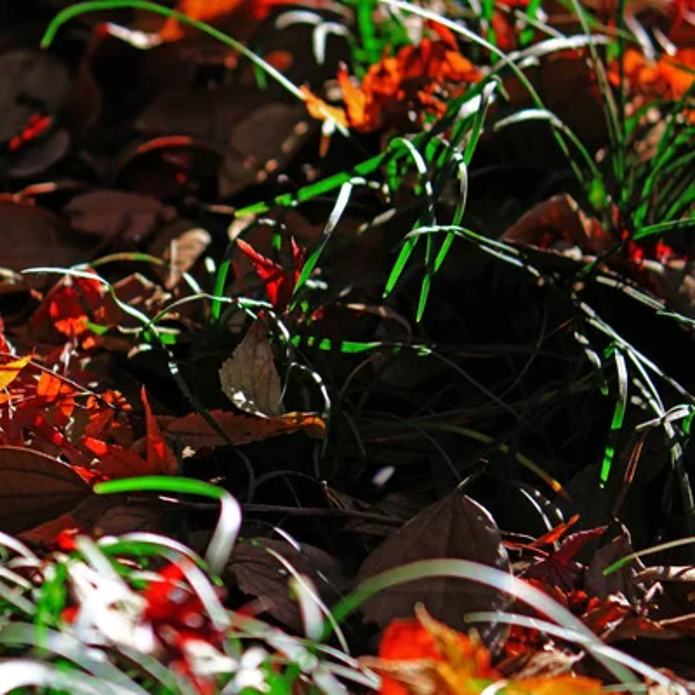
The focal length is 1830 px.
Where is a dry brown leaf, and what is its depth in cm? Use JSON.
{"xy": [13, 489], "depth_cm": 56.2}
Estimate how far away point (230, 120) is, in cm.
81.7
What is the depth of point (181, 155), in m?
0.793
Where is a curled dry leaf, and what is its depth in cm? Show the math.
Position in the image: (435, 542)
Edges: (365, 617), (494, 522)
Size in the image = sqrt((494 - 365)^2 + (617 - 522)^2) = 160 px
Actual size: about 4.8 cm
Distance = focal length * actual size / size in the image = 1830 * 4.8 / 160 = 54.9 cm
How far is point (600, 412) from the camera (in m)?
0.639
